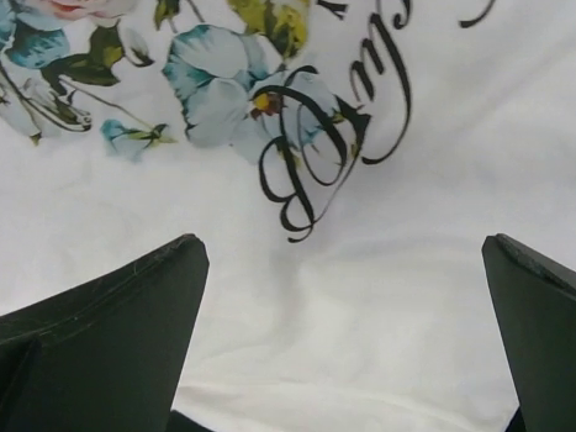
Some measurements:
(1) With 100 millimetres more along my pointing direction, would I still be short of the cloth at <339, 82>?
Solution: Nope
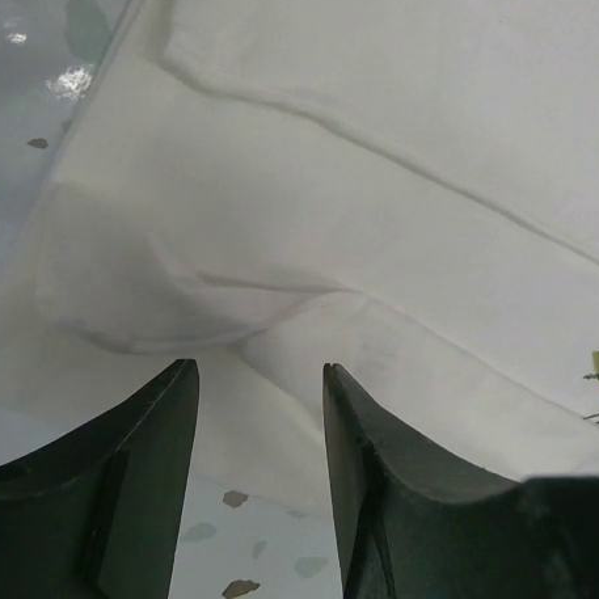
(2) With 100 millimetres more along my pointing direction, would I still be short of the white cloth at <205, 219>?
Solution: Nope
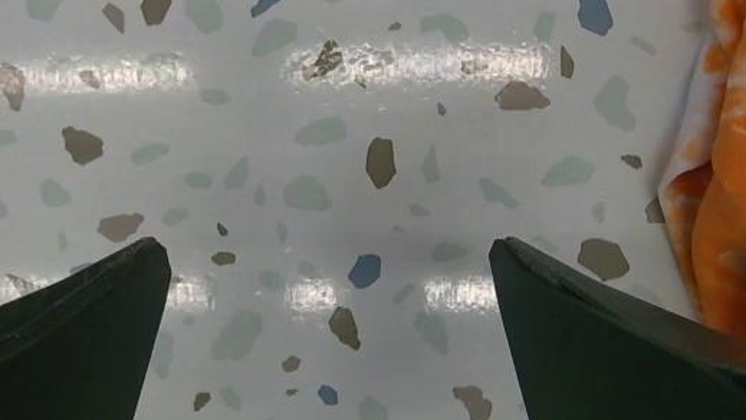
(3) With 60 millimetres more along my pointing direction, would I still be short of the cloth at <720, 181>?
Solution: Nope
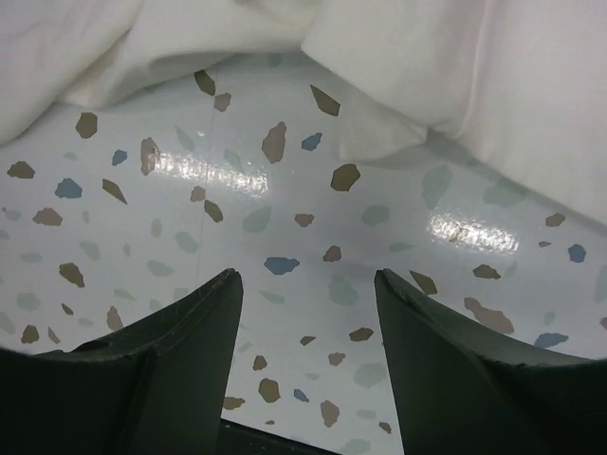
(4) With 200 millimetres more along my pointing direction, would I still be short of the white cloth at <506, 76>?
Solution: Nope
